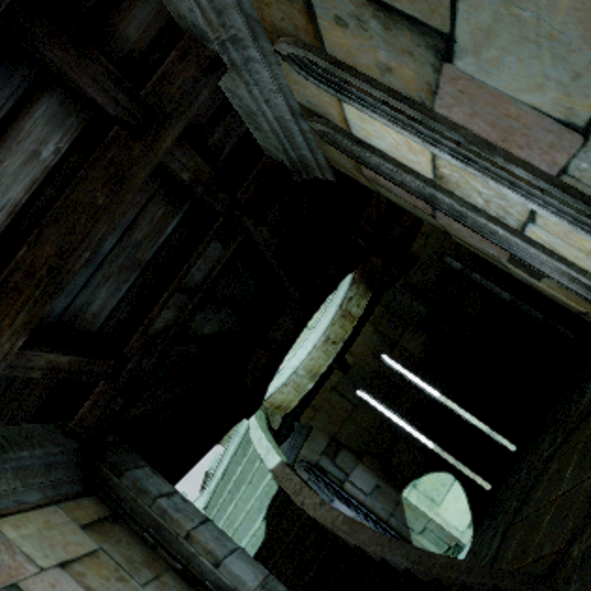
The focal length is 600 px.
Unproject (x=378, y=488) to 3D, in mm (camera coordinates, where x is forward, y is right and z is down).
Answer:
(13007, 1763, 3978)

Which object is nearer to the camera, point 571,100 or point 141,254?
point 571,100

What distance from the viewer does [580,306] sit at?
4119 millimetres

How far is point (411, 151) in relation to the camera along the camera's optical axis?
3.44 m

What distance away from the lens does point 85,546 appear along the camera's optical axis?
4.24 meters

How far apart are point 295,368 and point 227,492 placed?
7.53 feet

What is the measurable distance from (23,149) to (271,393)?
773cm

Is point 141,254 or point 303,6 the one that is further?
point 141,254

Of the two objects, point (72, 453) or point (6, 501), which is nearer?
point (6, 501)

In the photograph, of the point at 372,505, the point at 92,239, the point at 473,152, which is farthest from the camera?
the point at 372,505

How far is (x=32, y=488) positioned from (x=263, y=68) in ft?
10.7

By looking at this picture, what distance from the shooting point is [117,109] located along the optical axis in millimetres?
3155

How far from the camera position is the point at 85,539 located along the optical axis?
4.31 metres

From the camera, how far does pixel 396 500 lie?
12.8 metres

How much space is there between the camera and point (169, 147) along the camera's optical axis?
11.9 feet

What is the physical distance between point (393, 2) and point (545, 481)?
8975 mm

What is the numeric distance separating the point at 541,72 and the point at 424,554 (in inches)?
261

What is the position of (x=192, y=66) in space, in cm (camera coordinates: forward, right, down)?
(348, -61, -137)

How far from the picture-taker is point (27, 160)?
10.5 feet

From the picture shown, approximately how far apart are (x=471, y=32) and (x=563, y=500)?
746 centimetres

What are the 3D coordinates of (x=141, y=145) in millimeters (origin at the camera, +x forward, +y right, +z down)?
(3457, -888, -887)

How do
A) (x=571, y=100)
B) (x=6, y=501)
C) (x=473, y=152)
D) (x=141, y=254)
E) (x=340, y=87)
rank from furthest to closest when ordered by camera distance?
(x=141, y=254) > (x=6, y=501) > (x=340, y=87) > (x=473, y=152) > (x=571, y=100)

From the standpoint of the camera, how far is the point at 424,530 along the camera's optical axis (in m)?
12.7
